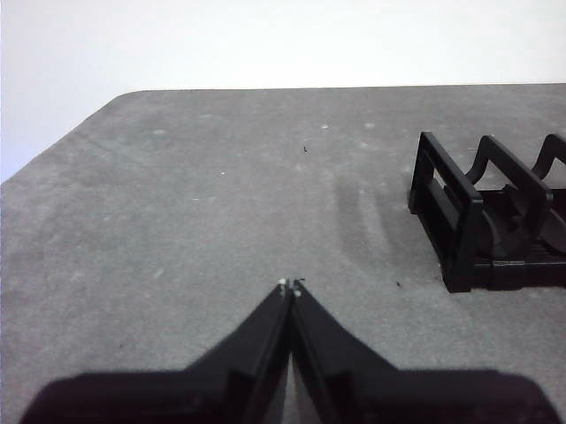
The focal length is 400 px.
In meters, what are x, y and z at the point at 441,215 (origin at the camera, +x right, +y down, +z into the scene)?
(0.121, 0.002, 0.319)

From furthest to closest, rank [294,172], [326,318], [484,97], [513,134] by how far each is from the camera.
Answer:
[484,97] → [513,134] → [294,172] → [326,318]

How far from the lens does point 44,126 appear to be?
0.779m

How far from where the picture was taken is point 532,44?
0.712m

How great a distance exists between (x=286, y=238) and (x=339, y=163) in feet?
0.529

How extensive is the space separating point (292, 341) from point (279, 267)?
0.691ft

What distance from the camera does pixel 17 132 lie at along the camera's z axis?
2.566 feet

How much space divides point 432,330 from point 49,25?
0.772m

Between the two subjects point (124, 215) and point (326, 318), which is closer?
point (326, 318)

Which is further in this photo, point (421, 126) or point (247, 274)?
point (421, 126)

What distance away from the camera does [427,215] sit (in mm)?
357

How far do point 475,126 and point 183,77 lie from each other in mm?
505

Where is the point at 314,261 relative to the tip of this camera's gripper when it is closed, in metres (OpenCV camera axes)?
(0.020, 0.014, 0.197)

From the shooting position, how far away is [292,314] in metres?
0.109

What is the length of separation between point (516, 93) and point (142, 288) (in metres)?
0.681

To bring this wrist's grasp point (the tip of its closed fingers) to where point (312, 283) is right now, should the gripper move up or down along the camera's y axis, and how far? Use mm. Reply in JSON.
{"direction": "down", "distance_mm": 28}

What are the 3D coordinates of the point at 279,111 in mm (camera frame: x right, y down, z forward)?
(-15, -162, 643)

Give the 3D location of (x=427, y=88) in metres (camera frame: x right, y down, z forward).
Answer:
(0.249, -0.224, 0.728)

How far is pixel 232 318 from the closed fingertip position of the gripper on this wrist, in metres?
0.160

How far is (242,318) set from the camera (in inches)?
11.02

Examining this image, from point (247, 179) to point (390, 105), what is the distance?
32.5 centimetres

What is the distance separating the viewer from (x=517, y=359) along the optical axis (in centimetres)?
25.0

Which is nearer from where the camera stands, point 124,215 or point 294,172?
point 124,215

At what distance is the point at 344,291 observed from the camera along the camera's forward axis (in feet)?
0.985

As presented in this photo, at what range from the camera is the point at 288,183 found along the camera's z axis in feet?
1.451

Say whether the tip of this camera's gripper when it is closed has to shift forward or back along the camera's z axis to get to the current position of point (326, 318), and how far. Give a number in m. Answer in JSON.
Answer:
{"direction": "back", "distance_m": 0.031}

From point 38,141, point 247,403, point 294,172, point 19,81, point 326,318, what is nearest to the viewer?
point 247,403
